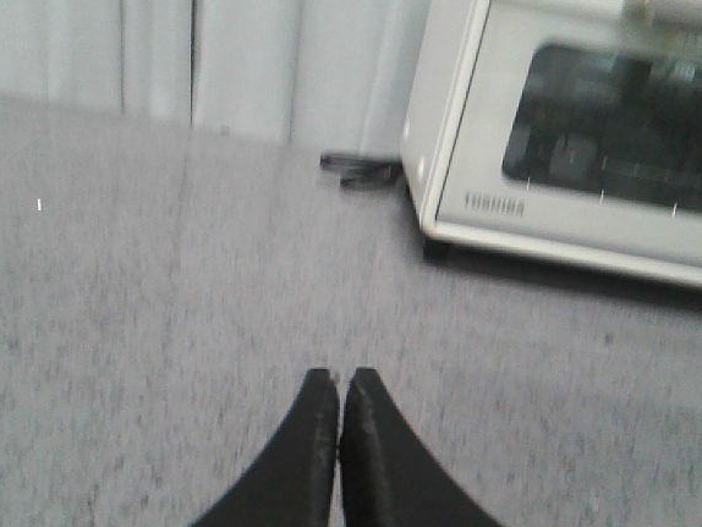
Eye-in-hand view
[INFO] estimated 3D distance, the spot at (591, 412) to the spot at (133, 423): 21 centimetres.
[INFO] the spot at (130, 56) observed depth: 61 centimetres.
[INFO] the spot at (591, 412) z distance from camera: 29 centimetres.
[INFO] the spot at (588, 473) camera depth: 25 centimetres.
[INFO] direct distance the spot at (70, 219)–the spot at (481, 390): 28 centimetres.
